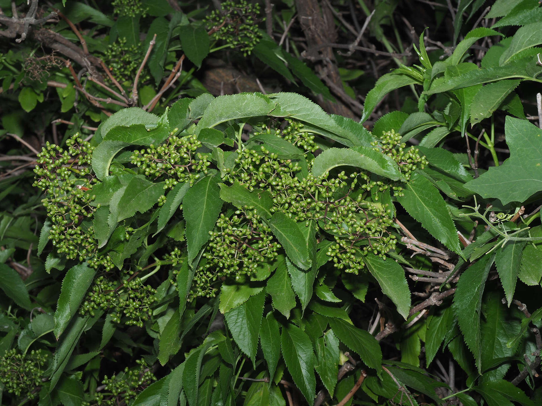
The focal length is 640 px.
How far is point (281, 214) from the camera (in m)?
0.51
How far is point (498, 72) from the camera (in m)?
0.54
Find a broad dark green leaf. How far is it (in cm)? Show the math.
Location: (471, 304)
Endpoints: (478, 371), (480, 258)
Size in pixels = √((480 − 478)² + (371 − 258)²) = 113 px
Real size ≈ 9.3 cm
Depth = focal length × real size ÷ size in pixels = 640 × 9.3 ÷ 113 = 52.7 cm
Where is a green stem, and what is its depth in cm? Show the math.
Location: (491, 148)
Endpoints: (484, 131), (498, 165)
Size in pixels = √((498 − 484)² + (165 − 131)²) = 37 px
Real size ≈ 3.4 cm
Depth = focal length × real size ÷ size in pixels = 640 × 3.4 ÷ 37 = 58.8 cm
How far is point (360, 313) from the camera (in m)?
0.87
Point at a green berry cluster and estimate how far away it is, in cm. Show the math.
Location: (68, 196)
Endpoints: (66, 141), (74, 258)
Size in pixels = √((74 − 66)² + (258 − 141)²) = 117 px
Real size ≈ 9.9 cm
Depth = focal length × real size ÷ size in pixels = 640 × 9.9 ÷ 117 = 54.2 cm
